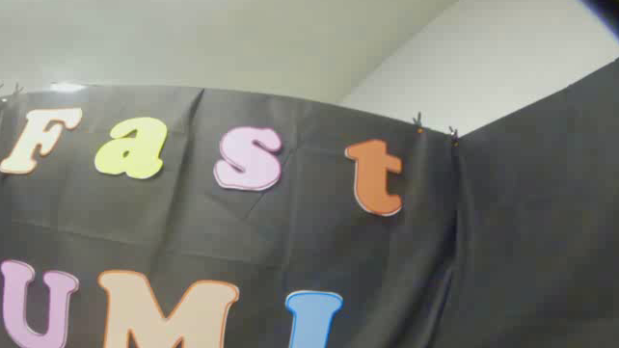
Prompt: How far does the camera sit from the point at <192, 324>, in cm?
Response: 62.7 cm

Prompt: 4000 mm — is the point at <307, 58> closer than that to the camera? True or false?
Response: true

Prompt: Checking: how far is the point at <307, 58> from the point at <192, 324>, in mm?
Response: 2027 mm

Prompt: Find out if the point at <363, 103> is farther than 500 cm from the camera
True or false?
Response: false

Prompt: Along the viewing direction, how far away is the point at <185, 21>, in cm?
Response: 167.8 cm

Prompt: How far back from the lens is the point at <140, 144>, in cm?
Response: 80.8 cm

